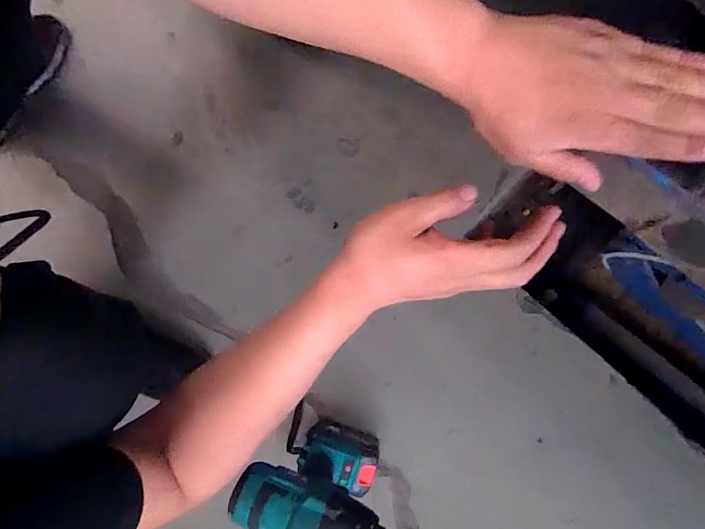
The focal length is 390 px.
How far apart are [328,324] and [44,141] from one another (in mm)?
774

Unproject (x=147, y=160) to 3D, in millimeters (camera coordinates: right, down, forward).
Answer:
(-395, -199, 787)

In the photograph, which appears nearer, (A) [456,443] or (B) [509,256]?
(B) [509,256]

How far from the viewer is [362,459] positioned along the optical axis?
1.810ft

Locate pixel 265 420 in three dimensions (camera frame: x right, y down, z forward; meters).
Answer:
(-0.076, 0.136, 0.337)

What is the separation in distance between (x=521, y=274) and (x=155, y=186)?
0.712 metres

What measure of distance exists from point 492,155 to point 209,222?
1.713 feet

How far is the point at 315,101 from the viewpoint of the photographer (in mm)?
781

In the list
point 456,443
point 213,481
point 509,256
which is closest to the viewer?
point 509,256

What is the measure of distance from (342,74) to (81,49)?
52.7cm

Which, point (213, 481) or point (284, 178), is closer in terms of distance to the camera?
point (213, 481)

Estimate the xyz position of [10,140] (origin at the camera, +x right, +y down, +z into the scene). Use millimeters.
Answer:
(-629, -226, 766)

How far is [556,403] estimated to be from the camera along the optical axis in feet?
1.999

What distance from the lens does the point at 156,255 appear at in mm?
724

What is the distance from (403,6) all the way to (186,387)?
0.352 meters

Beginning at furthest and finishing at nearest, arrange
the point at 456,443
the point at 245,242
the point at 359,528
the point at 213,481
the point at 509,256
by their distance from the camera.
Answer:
1. the point at 245,242
2. the point at 456,443
3. the point at 359,528
4. the point at 213,481
5. the point at 509,256

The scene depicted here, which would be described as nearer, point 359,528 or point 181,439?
point 181,439

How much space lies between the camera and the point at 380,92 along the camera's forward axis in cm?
75.3

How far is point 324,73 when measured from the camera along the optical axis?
0.779 meters

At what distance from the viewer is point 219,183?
766mm

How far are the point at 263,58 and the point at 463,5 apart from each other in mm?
623

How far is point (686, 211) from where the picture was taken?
0.306 metres

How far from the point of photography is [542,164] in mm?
312
